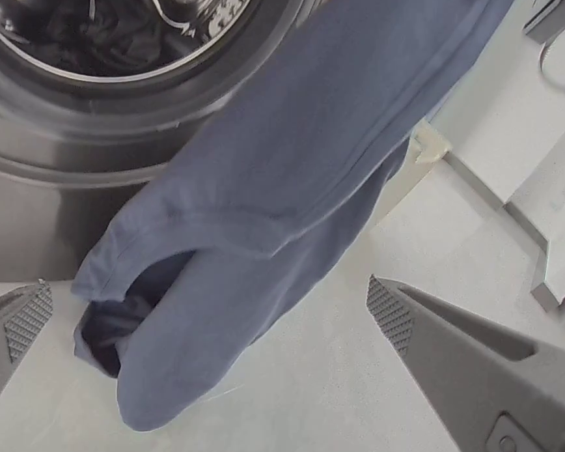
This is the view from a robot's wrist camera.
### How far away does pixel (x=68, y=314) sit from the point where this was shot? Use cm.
44.4 cm

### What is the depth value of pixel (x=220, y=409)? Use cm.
50.2 cm

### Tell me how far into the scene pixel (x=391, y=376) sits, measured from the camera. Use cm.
74.0 cm

